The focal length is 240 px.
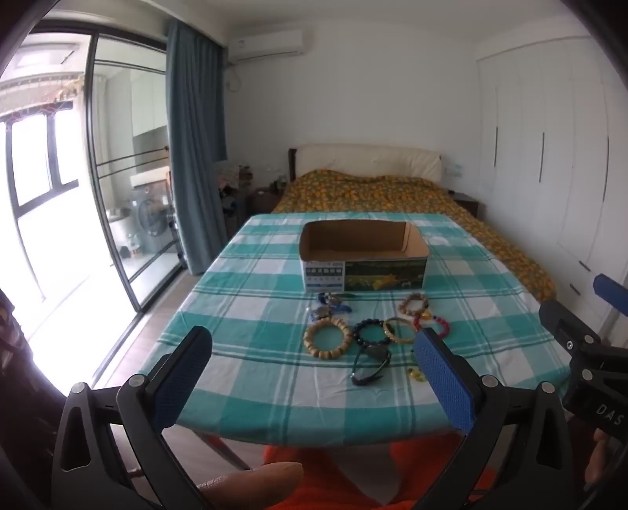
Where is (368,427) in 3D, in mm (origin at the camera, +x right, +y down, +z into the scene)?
(75, 222, 259)

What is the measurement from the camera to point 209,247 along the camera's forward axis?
6.614ft

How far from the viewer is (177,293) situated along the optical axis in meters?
1.842

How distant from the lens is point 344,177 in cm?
237.4

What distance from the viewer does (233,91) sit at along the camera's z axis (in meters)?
2.256

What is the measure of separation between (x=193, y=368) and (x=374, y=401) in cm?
29.4

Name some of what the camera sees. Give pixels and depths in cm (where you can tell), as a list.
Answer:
- teal checked cloth [251,283]: 57.9 cm
- open cardboard box [362,257]
- glass sliding door [117,176]
- brown bead bracelet [413,303]
- dark blue bead bracelet [371,332]
- gold bangle [398,329]

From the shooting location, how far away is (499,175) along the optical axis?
2024 mm

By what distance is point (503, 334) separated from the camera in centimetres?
36.0

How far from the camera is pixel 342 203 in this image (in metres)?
2.113

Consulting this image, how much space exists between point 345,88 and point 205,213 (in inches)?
78.69

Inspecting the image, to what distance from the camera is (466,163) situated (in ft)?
8.001

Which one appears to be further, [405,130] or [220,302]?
[405,130]

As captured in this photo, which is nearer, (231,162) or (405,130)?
(405,130)

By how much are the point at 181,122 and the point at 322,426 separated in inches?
82.17

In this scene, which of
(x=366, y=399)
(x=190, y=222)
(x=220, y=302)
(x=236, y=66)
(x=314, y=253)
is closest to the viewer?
(x=366, y=399)

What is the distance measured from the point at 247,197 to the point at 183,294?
53.24 inches

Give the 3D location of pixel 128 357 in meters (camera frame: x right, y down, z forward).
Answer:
(-1.242, 0.658, 1.192)
